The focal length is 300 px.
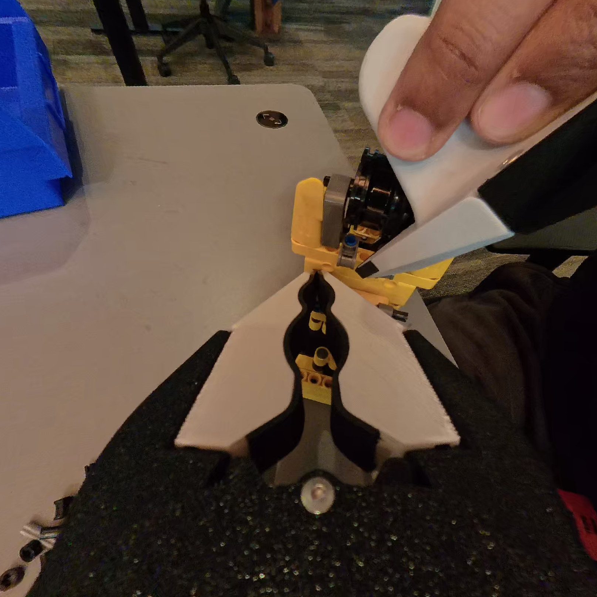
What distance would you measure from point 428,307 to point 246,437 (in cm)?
39.2

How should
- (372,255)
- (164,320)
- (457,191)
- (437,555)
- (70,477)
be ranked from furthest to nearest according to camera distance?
(164,320) → (70,477) → (372,255) → (457,191) → (437,555)

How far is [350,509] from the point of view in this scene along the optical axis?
0.049 m

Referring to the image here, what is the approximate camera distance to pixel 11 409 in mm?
174

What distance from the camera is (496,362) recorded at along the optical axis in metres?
0.318

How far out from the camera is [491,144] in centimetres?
7.1

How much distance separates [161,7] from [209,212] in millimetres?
2987

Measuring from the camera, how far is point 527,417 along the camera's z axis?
30.3 centimetres

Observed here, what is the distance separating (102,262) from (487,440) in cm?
25.3

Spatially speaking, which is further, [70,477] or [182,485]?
[70,477]

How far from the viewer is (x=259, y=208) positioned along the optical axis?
267 millimetres

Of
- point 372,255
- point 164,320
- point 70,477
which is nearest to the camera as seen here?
point 372,255

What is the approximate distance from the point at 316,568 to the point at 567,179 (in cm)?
8.1

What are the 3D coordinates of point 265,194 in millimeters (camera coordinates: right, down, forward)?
(-29, -94, 278)

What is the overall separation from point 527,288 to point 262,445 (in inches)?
15.80

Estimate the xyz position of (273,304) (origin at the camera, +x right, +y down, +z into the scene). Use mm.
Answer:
(-9, 2, 110)

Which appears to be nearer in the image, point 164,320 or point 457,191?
point 457,191

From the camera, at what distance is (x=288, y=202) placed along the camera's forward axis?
0.274 m

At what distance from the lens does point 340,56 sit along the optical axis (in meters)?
2.116

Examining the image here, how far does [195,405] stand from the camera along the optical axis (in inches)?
2.88

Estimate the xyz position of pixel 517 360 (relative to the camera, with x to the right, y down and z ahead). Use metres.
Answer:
(0.248, 0.071, 0.318)

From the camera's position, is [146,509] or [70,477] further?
[70,477]

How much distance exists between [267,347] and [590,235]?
0.537 meters
